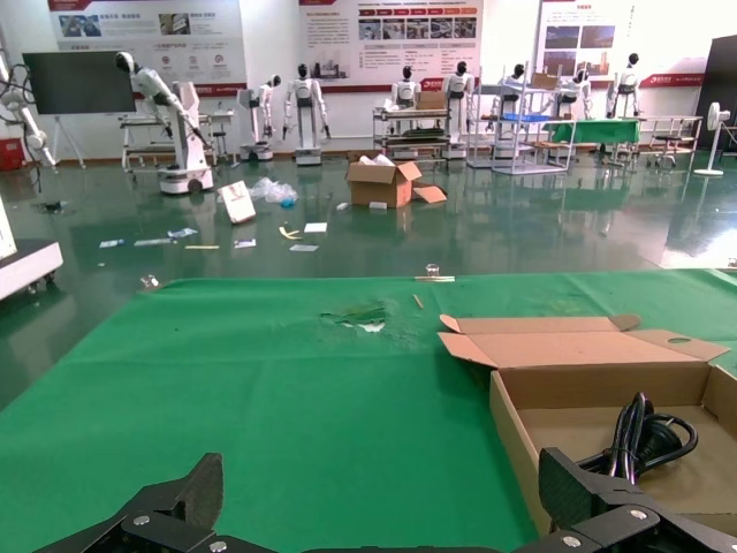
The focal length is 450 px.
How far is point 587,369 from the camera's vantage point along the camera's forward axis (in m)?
0.458

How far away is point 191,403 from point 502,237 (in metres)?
3.109

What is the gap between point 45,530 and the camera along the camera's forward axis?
0.343 meters

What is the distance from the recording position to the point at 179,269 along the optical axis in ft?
9.380

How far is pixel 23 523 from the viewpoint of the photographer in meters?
0.350

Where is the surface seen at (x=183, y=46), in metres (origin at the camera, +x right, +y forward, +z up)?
(-2.100, 5.175, 2.630)

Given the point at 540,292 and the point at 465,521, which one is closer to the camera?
the point at 465,521

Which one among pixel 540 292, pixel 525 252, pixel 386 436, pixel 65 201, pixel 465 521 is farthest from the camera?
pixel 65 201

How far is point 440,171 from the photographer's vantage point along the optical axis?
5415 millimetres

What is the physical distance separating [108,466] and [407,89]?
5.413 metres

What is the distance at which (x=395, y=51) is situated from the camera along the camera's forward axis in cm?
539.0

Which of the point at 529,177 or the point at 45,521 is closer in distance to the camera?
the point at 45,521

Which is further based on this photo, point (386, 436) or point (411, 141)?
point (411, 141)

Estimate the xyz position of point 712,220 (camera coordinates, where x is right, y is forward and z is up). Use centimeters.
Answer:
(277.3, 357.0, 42.9)

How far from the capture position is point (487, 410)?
0.470 metres

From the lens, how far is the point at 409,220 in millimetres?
3727

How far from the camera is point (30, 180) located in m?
5.152

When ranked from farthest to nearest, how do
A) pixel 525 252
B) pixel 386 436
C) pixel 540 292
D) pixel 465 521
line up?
1. pixel 525 252
2. pixel 540 292
3. pixel 386 436
4. pixel 465 521

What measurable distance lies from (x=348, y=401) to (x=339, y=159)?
5722 mm

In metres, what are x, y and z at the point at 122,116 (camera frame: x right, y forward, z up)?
(-3.014, 5.560, 1.953)

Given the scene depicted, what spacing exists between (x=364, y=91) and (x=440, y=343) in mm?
5534

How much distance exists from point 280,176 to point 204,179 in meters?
0.912

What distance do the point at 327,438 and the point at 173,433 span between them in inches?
6.08
